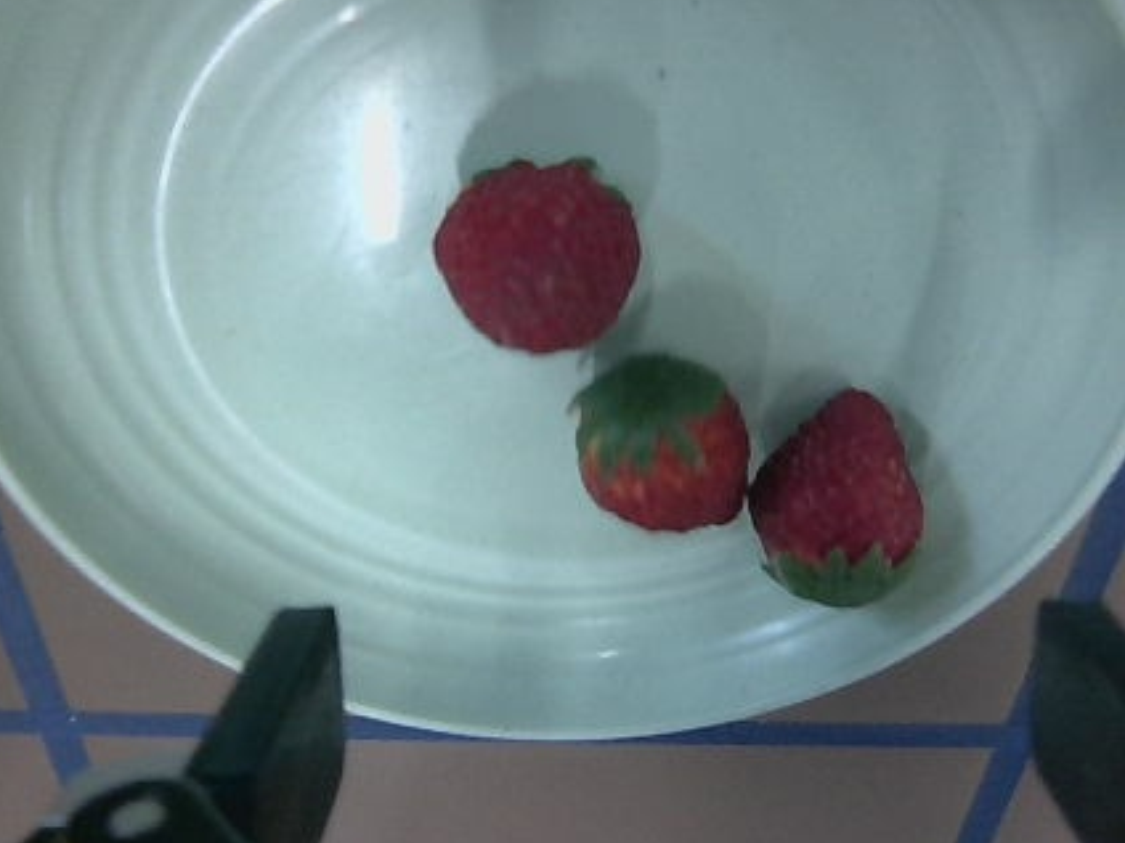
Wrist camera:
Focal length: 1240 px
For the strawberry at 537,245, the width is 0.03 meters.
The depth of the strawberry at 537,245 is 0.18 meters.
